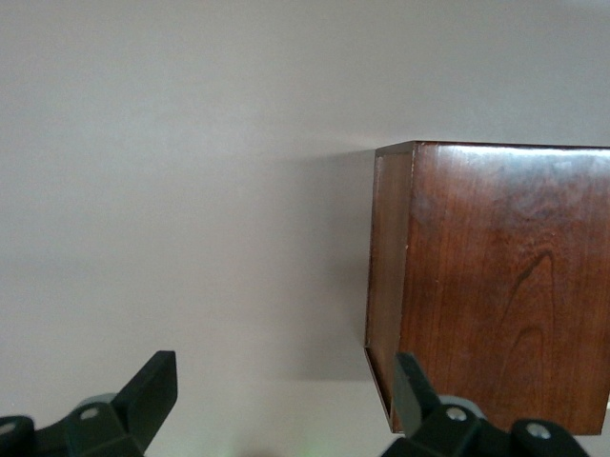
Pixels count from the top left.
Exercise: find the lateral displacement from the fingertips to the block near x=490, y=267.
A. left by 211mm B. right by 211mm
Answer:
B.
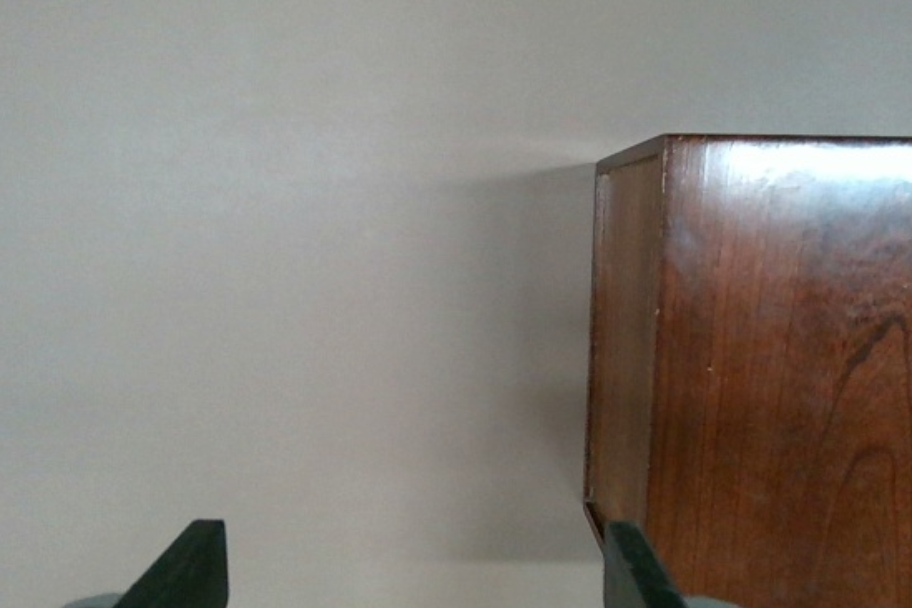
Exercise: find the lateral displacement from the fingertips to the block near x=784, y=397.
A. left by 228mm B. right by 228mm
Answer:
B.
